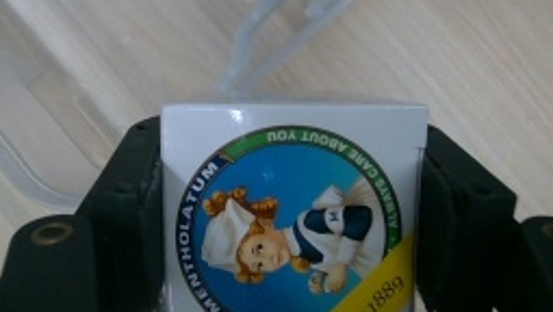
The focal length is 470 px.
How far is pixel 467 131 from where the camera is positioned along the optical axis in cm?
31.9

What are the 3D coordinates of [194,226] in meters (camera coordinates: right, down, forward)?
(-0.015, 0.012, 0.084)

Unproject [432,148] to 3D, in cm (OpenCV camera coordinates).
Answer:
(2.9, -0.2, 8.9)

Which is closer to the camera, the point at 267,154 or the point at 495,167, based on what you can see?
the point at 267,154

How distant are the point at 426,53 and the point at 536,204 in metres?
0.124

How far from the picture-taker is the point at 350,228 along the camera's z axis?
0.278 ft

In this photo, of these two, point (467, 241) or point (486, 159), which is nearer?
point (467, 241)

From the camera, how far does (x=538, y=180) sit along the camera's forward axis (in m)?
0.325

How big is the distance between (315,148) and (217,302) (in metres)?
0.033

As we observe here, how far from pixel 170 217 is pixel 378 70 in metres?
0.252

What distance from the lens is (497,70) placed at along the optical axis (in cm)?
32.1

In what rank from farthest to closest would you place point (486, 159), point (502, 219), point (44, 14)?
point (486, 159)
point (44, 14)
point (502, 219)

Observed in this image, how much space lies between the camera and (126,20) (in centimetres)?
29.1

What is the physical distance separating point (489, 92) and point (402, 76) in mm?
59

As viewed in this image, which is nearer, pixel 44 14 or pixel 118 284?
pixel 118 284

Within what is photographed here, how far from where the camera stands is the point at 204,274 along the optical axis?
8.5 cm

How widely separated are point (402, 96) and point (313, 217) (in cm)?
24.7

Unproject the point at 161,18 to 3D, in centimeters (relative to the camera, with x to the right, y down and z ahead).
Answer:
(-7.4, -8.9, 29.3)

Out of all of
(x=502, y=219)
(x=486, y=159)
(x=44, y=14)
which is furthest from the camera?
(x=486, y=159)

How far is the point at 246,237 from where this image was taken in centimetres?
8.4

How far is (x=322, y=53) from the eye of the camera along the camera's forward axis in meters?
0.307

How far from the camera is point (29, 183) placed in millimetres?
285

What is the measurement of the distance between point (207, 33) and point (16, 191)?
0.156 metres
